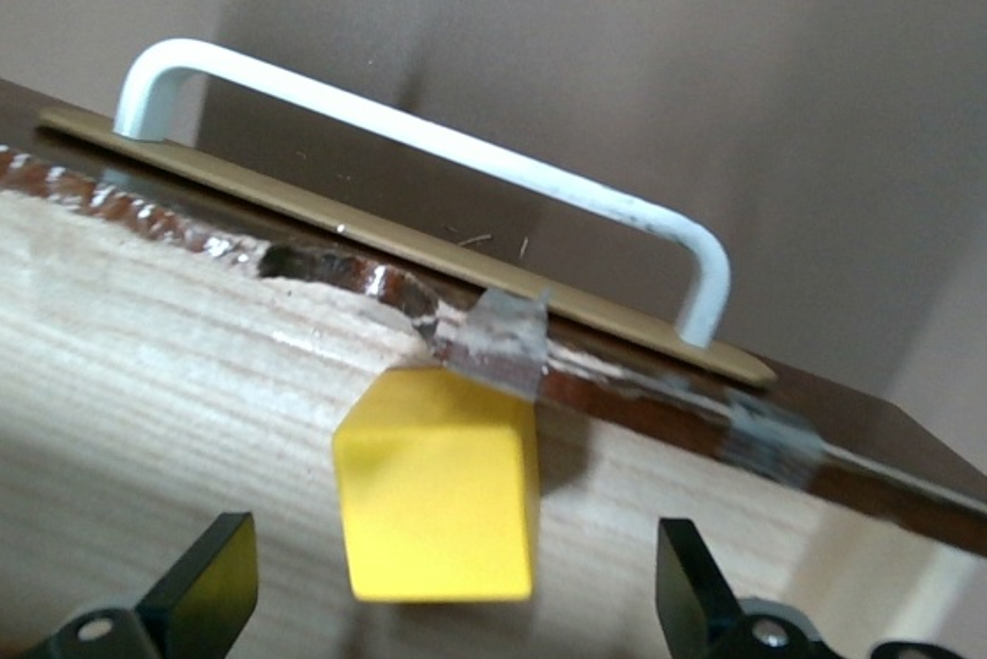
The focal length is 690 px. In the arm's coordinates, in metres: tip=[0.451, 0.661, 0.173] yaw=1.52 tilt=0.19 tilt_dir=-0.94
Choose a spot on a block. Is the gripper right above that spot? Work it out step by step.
Block: pixel (436, 484)
Going straight down, the gripper lands at: (468, 515)
Offset right in the image ≈ -0.008 m
Offset up in the image ≈ 0.008 m
Image right, in the arm's axes = (cos(yaw), sin(yaw)) = (cos(1.52), sin(1.52)) = (0.051, 0.999)
Image up, in the arm's axes = (-sin(yaw), cos(yaw)) = (-0.999, 0.051)
Move = offset right * image right + offset up * image up = -0.008 * (0.051, 0.999) + 0.008 * (-0.999, 0.051) = (-0.008, -0.008) m
New position = tip + move = (0.451, 0.661) + (-0.008, -0.008) = (0.443, 0.653) m
Length of the move = sqrt((-0.008)^2 + (-0.008)^2) = 0.011 m
Lined up (within 0.02 m)? 0.011 < 0.02, so yes
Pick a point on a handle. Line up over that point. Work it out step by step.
Handle: pixel (456, 149)
Going straight down, the gripper lands at: (468, 515)
Offset right in the image ≈ -0.007 m
Offset up in the image ≈ 0.089 m
Image right, in the arm's axes = (cos(yaw), sin(yaw)) = (cos(1.52), sin(1.52)) = (0.051, 0.999)
Image up, in the arm's axes = (-sin(yaw), cos(yaw)) = (-0.999, 0.051)
Move = offset right * image right + offset up * image up = -0.007 * (0.051, 0.999) + 0.089 * (-0.999, 0.051) = (-0.089, -0.002) m
New position = tip + move = (0.451, 0.661) + (-0.089, -0.002) = (0.362, 0.659) m
Length of the move = sqrt((-0.089)^2 + (-0.002)^2) = 0.089 m
Lined up already (within 0.02 m)? 0.089 >= 0.02, so no
